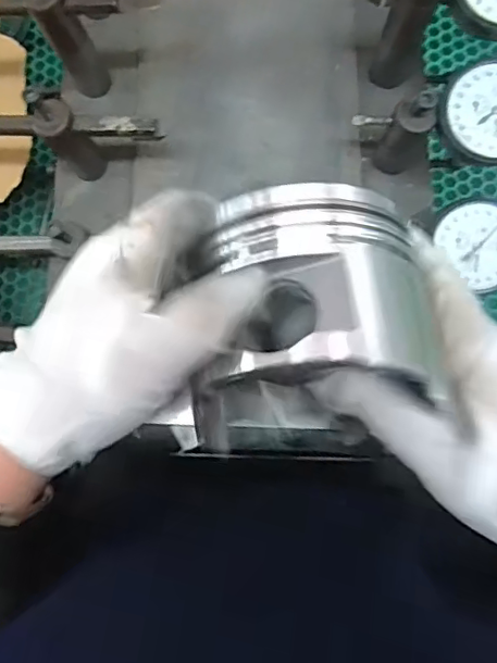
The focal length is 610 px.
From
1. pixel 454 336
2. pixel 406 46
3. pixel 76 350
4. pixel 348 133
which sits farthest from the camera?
pixel 348 133

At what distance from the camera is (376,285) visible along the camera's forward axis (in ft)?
0.828

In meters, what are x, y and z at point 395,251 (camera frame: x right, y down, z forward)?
(0.062, -0.035, 0.265)

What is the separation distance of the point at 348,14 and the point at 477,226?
16.8 cm

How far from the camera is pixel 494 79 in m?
0.315

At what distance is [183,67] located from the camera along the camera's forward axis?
0.398 meters

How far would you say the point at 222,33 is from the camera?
15.80 inches

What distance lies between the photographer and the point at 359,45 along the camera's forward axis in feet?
1.290

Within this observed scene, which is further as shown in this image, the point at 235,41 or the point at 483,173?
the point at 483,173

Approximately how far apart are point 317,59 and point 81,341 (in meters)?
0.271

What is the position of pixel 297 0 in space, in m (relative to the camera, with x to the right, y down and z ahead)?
(0.034, -0.228, 0.397)

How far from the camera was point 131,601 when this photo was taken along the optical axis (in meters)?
0.241

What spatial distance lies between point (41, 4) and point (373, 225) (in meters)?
0.210

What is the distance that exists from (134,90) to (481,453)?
1.001 ft

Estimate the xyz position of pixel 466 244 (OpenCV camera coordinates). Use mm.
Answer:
(123, -52, 357)

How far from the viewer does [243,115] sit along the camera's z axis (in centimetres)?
38.4

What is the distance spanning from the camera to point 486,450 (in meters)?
0.252

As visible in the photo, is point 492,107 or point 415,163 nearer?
point 492,107

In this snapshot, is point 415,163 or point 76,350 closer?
point 76,350

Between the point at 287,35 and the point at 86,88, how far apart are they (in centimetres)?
14.4

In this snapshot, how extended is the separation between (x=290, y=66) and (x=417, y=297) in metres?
0.215

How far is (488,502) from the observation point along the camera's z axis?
0.254 m

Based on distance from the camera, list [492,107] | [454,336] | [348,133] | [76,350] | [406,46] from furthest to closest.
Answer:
[348,133] > [406,46] > [492,107] > [454,336] > [76,350]
